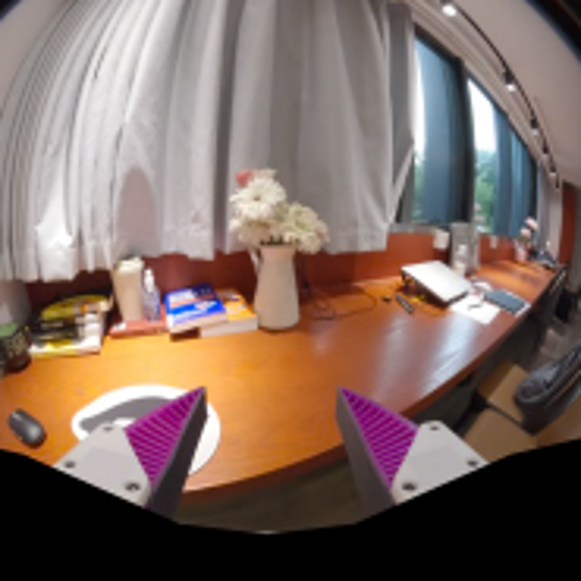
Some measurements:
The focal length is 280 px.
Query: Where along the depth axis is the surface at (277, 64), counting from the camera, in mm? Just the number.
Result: 639
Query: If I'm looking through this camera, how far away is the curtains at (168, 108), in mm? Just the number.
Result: 571
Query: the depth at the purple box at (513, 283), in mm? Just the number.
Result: no purple box visible
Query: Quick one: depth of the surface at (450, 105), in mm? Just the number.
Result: 1228
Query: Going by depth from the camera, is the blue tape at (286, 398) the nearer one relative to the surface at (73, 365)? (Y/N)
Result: not in the image
